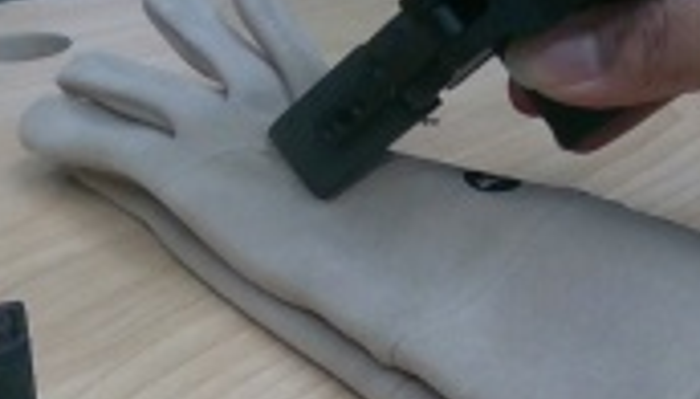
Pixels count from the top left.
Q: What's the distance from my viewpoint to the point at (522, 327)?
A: About 19.0 cm
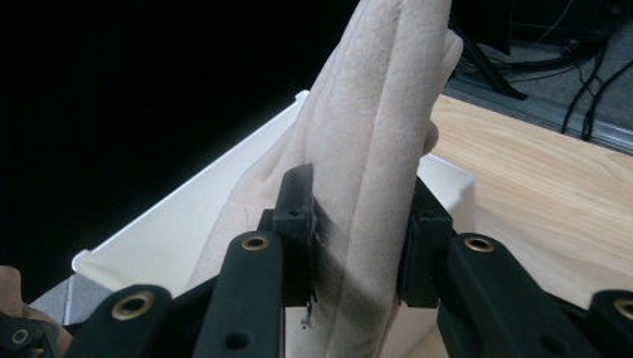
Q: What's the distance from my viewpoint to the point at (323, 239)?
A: About 8.5 cm
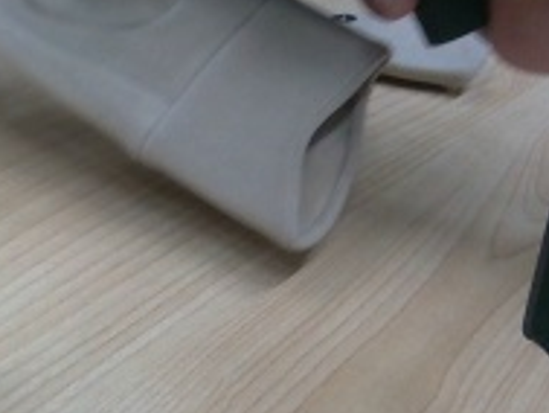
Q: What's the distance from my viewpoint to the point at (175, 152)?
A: About 20.5 cm
